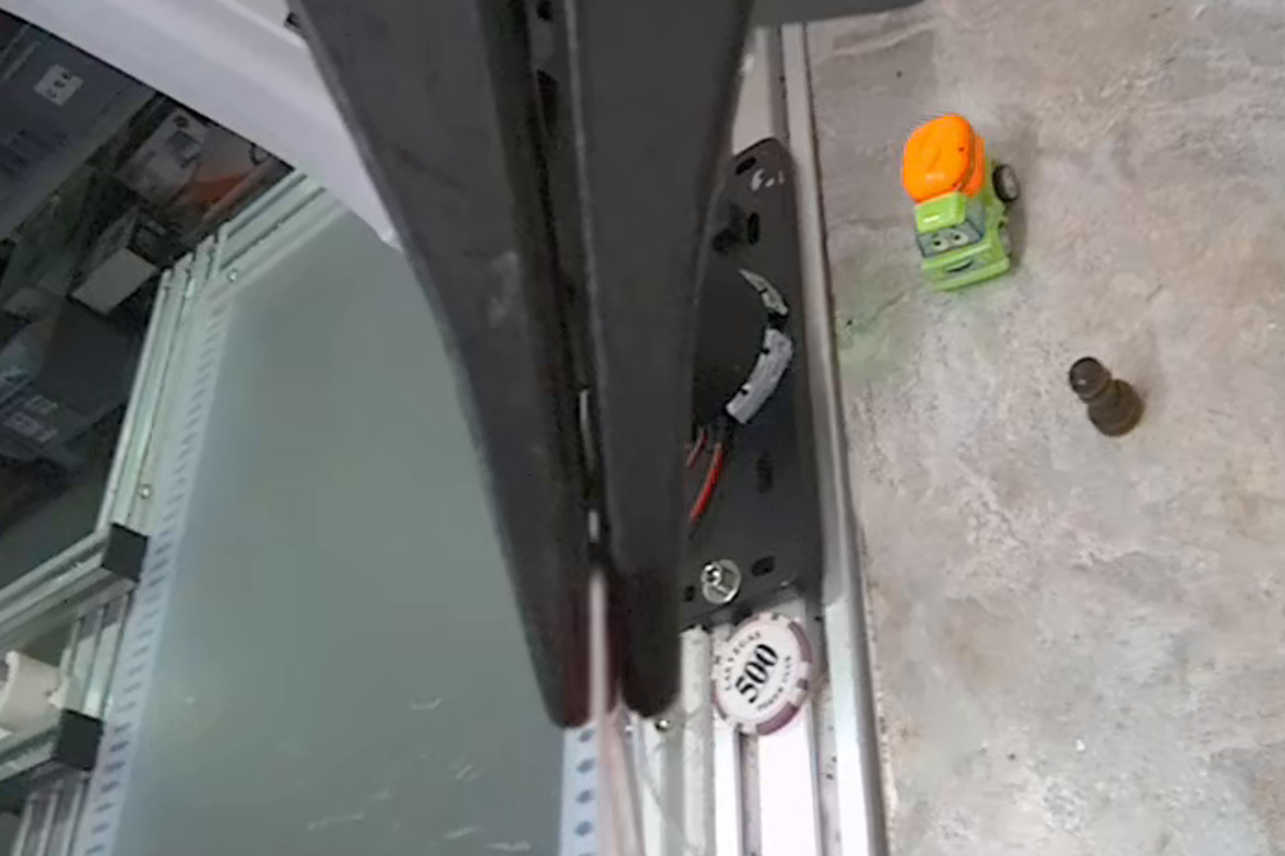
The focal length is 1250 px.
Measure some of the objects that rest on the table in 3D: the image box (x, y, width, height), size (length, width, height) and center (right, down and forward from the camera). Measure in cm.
green orange toy car: [904, 113, 113, 178], [4.7, 2.4, 3.4], [11.4, -7.1, 44.0] cm

